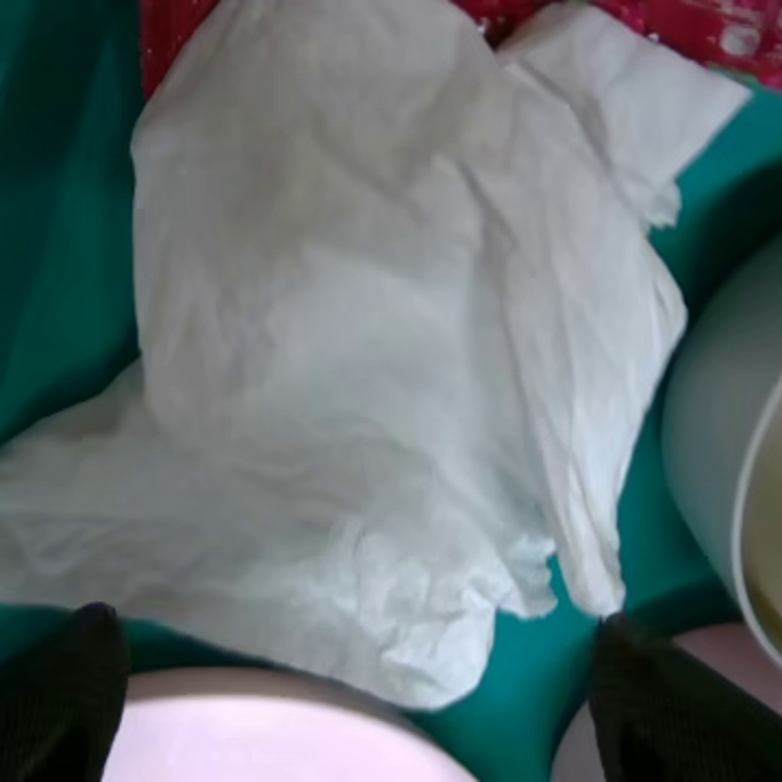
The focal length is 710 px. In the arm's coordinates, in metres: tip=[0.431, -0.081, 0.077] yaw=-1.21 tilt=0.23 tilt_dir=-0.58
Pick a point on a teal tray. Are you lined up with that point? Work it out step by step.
Teal tray: pixel (20, 339)
Spot straight below the gripper: (311, 479)
Gap right in the picture ≈ -0.059 m
Gap up in the picture ≈ 0.024 m
Picture right, in the arm's axes = (cos(yaw), sin(yaw)) = (cos(-1.21), sin(-1.21)) = (0.353, -0.936)
Picture up, in the arm's axes = (-sin(yaw), cos(yaw)) = (0.936, 0.353)
Move = gap right × picture right + gap up × picture up = -0.059 × (0.353, -0.936) + 0.024 × (0.936, 0.353) = (0.002, 0.064) m
Target = tip + move = (0.431, -0.081) + (0.002, 0.064) = (0.433, -0.017) m
Length of the move = √(0.002² + 0.064²) = 0.064 m
Lined up (within 0.02 m)? 0.064 ≥ 0.02, so no
